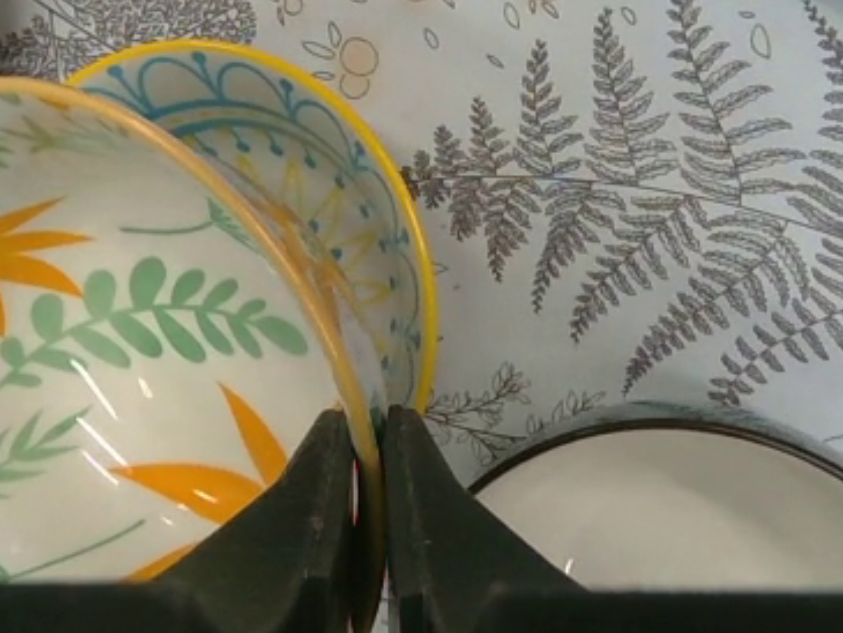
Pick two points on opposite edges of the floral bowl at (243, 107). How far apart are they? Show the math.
Physical size: about 8.8 cm
Edge pixels: (160, 45), (438, 322)
Apparent size = sqrt((438 - 160)^2 + (322 - 45)^2) = 392 px
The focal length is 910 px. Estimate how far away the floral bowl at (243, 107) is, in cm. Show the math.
Distance from the camera = focal length * physical size / apparent size = 910 * 8.8 / 392 = 20.4 cm
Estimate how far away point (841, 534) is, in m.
0.171
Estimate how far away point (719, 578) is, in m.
0.214
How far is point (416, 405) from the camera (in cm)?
19.6
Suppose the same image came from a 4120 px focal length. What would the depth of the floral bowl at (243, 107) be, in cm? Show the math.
Distance from the camera = focal length * physical size / apparent size = 4120 * 8.8 / 392 = 92.5 cm
